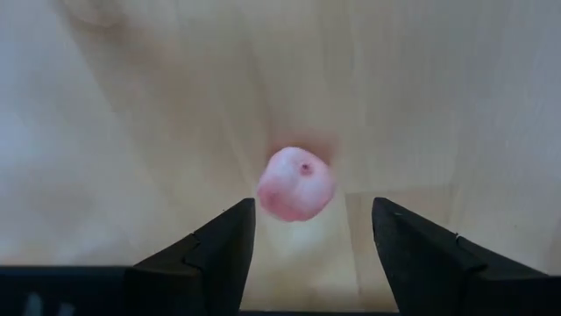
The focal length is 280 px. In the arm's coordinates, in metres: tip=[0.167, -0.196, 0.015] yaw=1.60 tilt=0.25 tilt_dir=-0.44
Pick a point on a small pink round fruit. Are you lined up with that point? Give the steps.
Small pink round fruit: pixel (297, 183)
Going straight down, the gripper lands at: (311, 167)
Error right in the picture ≈ -0.006 m
Error up in the picture ≈ -0.007 m
Picture right, in the arm's axes = (cos(yaw), sin(yaw)) = (cos(1.60), sin(1.60)) = (-0.029, 1.000)
Picture up, in the arm's axes = (-sin(yaw), cos(yaw)) = (-1.000, -0.029)
Move = error right * picture right + error up * picture up = -0.006 * (-0.029, 1.000) + (-0.007) * (-1.000, -0.029) = (0.007, -0.006) m
New position = tip + move = (0.167, -0.196) + (0.007, -0.006) = (0.174, -0.202) m
Length of the move = sqrt(0.007^2 + (-0.006)^2) = 0.009 m
Lined up (within 0.02 m)? 0.009 < 0.02, so yes
